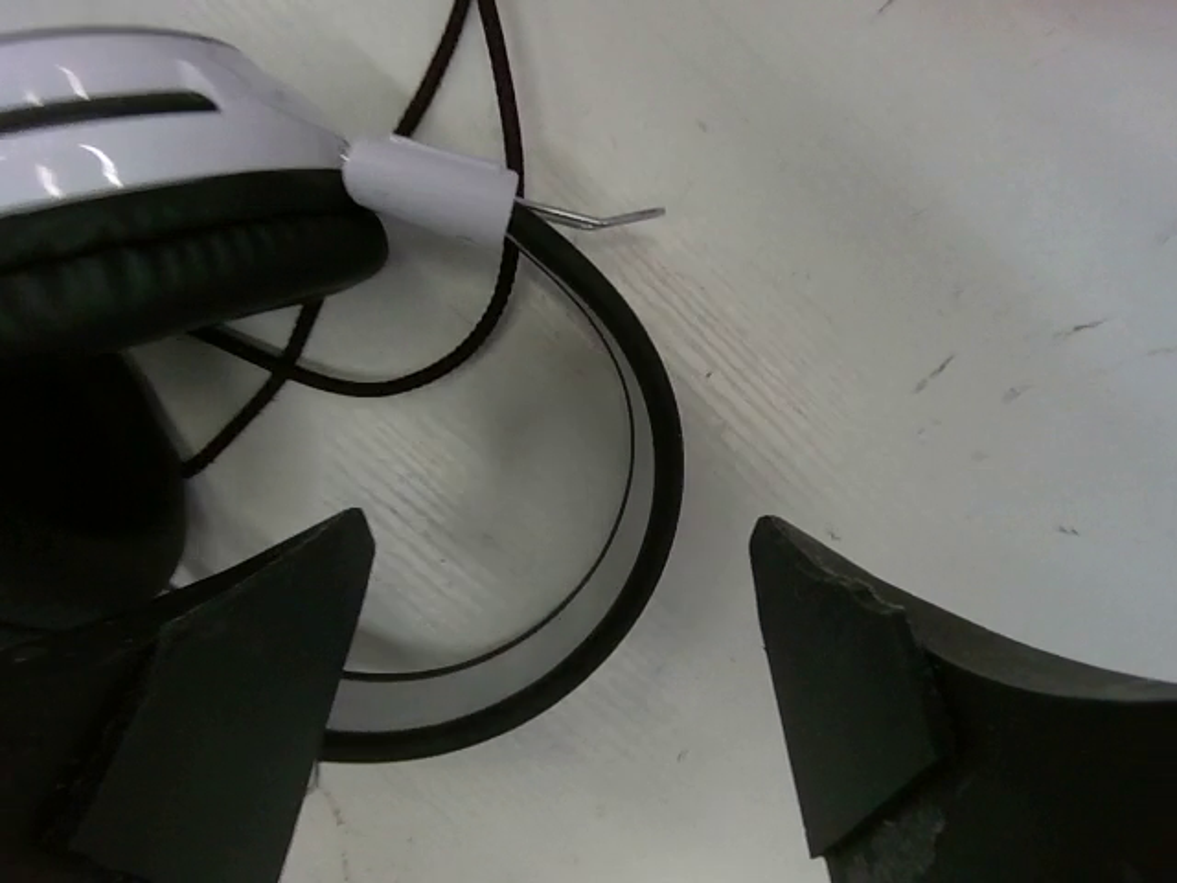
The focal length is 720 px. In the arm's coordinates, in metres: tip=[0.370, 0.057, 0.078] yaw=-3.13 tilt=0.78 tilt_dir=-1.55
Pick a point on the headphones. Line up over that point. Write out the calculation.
Headphones: at (181, 197)
Spot straight below the gripper: (570, 485)
Offset right in the picture ≈ -0.063 m
Offset up in the picture ≈ 0.062 m
Picture right, in the arm's axes = (cos(yaw), sin(yaw)) = (cos(-3.13), sin(-3.13)) = (-1.000, -0.012)
Picture up, in the arm's axes = (-sin(yaw), cos(yaw)) = (0.012, -1.000)
Move = offset right * picture right + offset up * picture up = -0.063 * (-1.000, -0.012) + 0.062 * (0.012, -1.000) = (0.064, -0.061) m
New position = tip + move = (0.370, 0.057) + (0.064, -0.061) = (0.434, -0.004) m
Length of the move = sqrt(0.064^2 + (-0.061)^2) = 0.088 m
Lined up before the move (within 0.02 m)? 0.088 >= 0.02, so no
